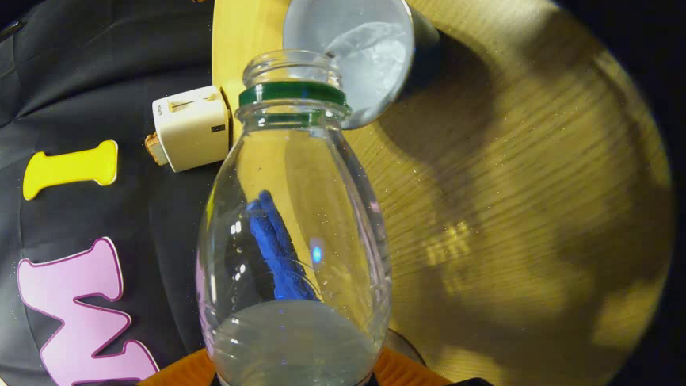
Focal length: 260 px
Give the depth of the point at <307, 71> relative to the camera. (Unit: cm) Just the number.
8
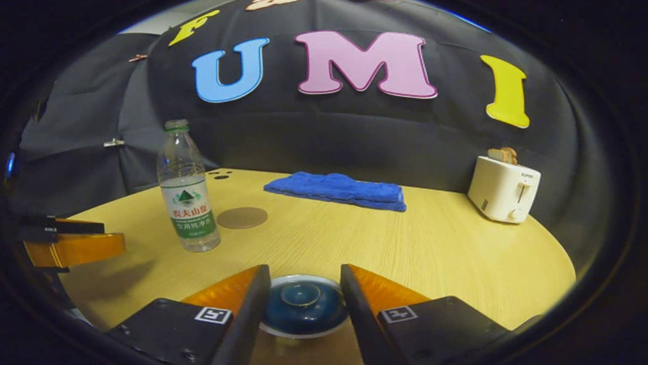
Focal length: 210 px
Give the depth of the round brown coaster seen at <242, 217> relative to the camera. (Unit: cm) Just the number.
37
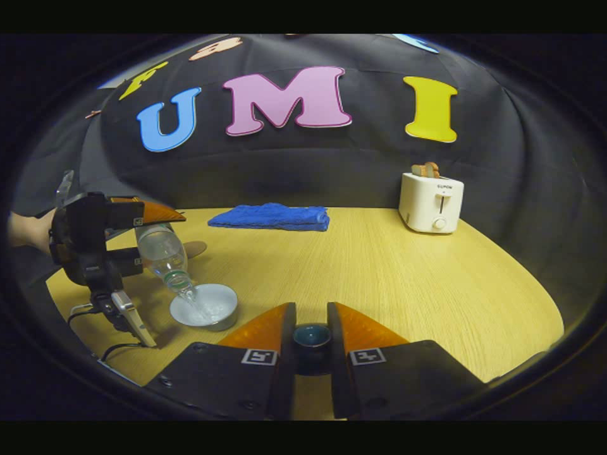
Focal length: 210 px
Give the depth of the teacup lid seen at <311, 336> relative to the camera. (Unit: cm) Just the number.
10
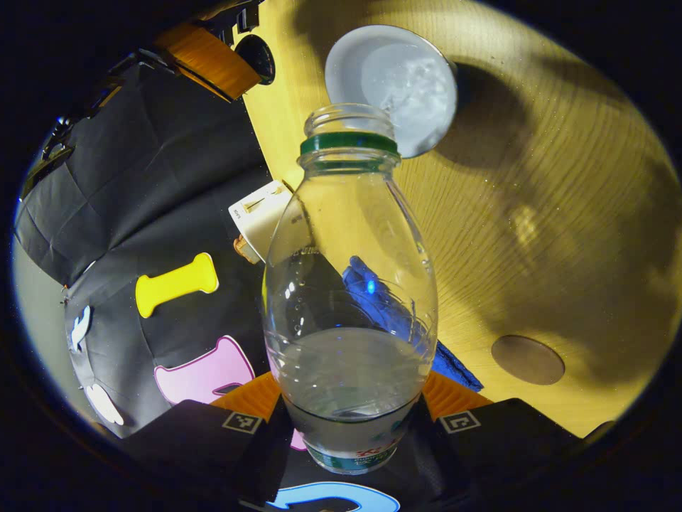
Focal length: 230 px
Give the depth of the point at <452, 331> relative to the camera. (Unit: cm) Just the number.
27
